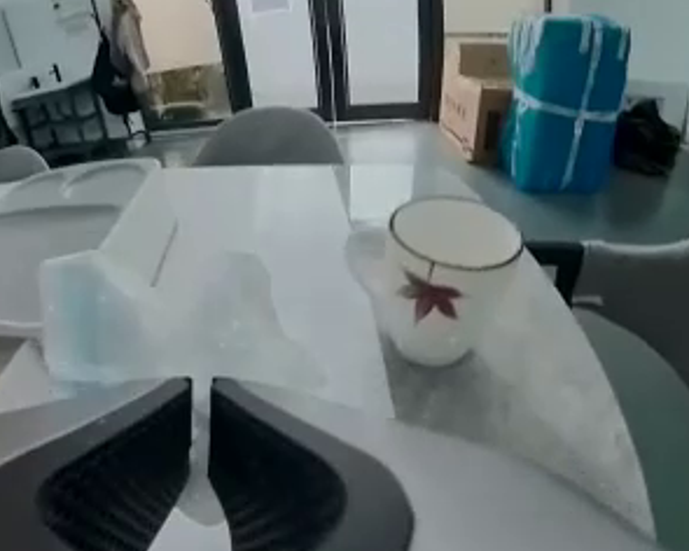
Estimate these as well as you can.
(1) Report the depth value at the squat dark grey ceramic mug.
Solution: I'd need a view that shows the squat dark grey ceramic mug, and this one doesn't.
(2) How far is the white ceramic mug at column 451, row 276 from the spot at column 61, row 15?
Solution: They're about 3.25 m apart.
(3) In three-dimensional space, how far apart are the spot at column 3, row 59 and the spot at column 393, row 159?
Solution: About 3.32 m apart.
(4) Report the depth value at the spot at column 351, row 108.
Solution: The spot at column 351, row 108 sits about 2.63 m away.
